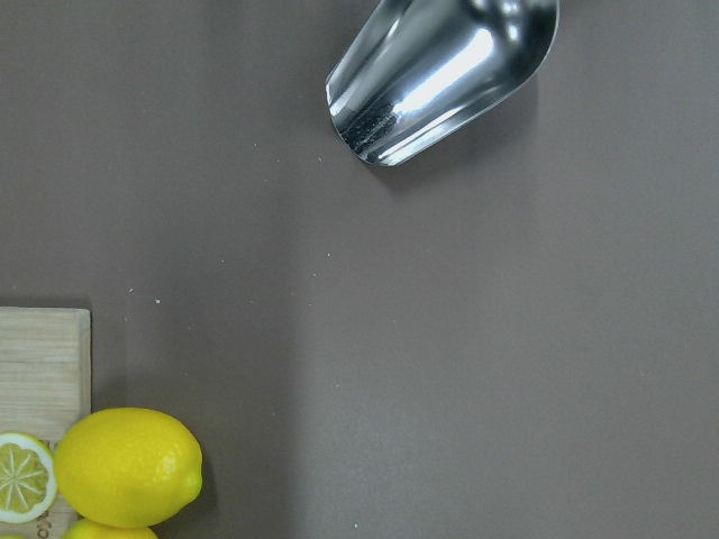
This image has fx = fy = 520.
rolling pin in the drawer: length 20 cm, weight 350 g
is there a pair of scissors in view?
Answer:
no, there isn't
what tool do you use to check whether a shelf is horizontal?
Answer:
a spirit level
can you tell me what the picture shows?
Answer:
a shiny metal scoop lies at the top of a plain grey-brown surface, with yellow lemons, a lemon slice and a piece of light wood at the lower left.
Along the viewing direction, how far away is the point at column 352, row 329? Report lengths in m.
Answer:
Looks like 0.348 m.
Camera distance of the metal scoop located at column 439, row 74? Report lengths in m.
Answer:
Looks like 0.317 m.
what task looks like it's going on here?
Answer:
maybe some kind of food prep
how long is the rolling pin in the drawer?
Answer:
the rolling pin is 20 cm long.
